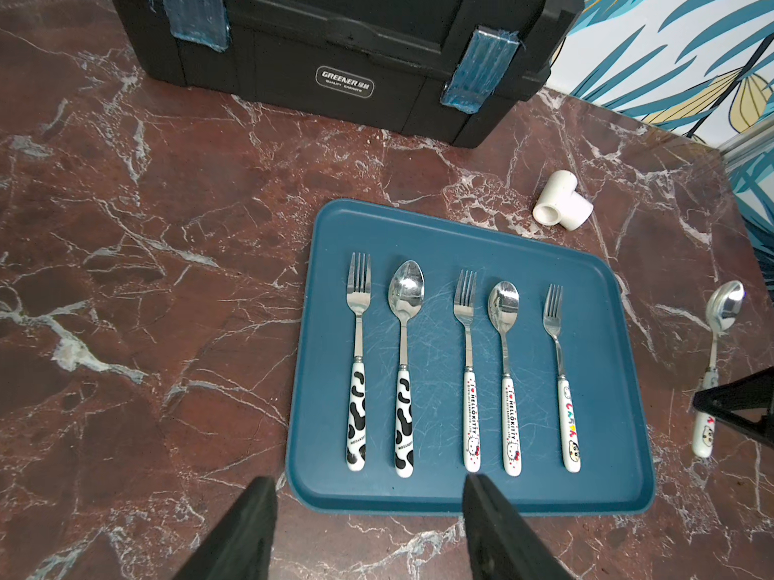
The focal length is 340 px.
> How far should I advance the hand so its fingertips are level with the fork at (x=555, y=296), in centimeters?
28.9
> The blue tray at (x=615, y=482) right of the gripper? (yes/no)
yes
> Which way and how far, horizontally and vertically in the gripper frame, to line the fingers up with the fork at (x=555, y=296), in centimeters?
21.8 to the right and 8.8 down
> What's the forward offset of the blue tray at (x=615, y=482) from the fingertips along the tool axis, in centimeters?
16.7
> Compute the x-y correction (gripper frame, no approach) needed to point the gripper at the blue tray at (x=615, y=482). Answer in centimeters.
25.5 to the right and 22.8 down
